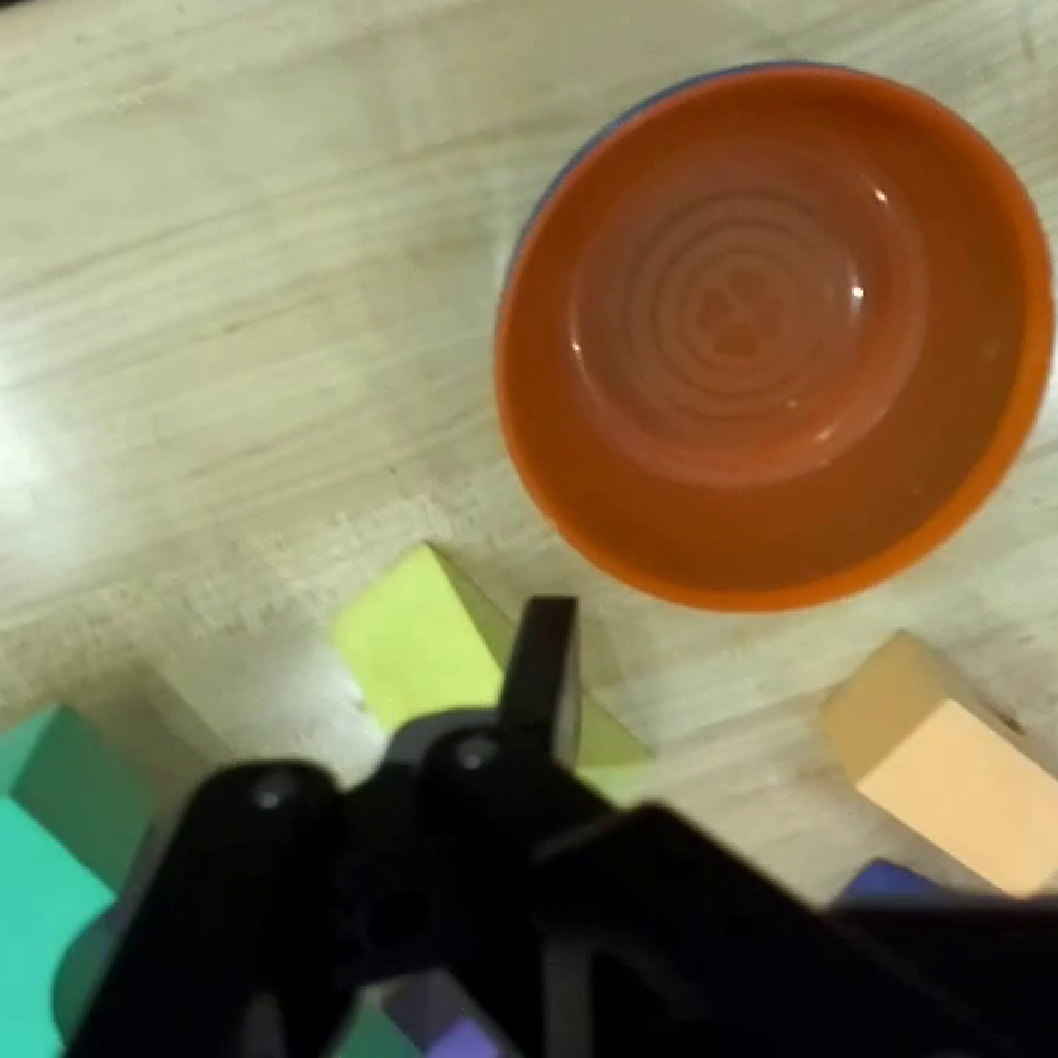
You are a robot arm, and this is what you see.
1. Give the depth of the light-orange block relative to the camera. Measure in mm.
The light-orange block sits about 311mm away.
2. how wide is the light-orange block, more than 20mm? (yes/no)
Yes.
3. Depth estimate for the orange bowl, please. Measure in mm.
Roughly 277mm.
